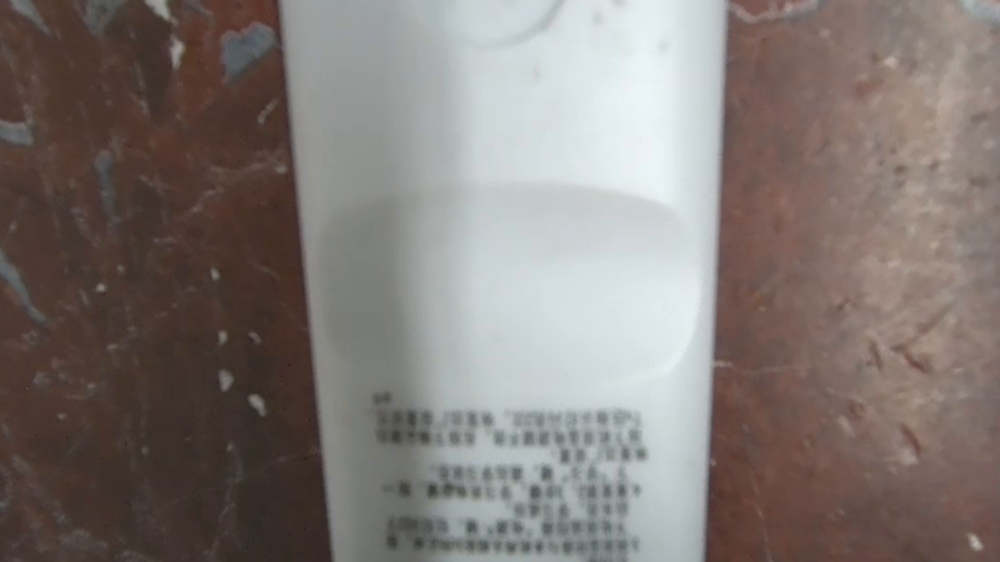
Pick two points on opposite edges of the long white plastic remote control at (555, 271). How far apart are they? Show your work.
Physical span ≈ 4.5 cm
Endpoints: (306, 271), (714, 271)
Apparent span = 714 - 306 = 408 px
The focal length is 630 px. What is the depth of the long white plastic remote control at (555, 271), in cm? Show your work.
Depth = focal length · physical span / apparent span = 630 · 4.5 / 408 = 6.9 cm
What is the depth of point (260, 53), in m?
0.087
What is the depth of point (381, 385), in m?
0.071
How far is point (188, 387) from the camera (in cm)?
9.9
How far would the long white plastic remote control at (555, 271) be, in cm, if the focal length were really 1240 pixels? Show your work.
Depth = focal length · physical span / apparent span = 1240 · 4.5 / 408 = 13.7 cm
